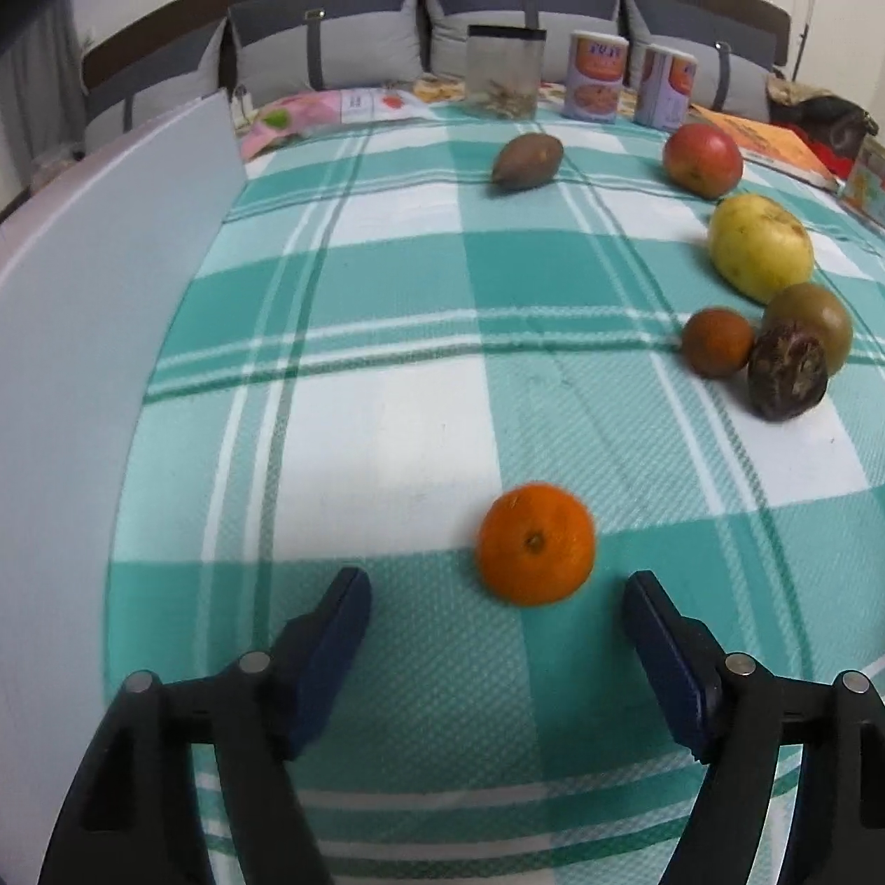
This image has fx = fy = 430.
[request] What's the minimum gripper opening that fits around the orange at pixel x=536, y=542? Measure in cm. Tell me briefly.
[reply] The true width of the orange at pixel x=536, y=542 is 3.1 centimeters.
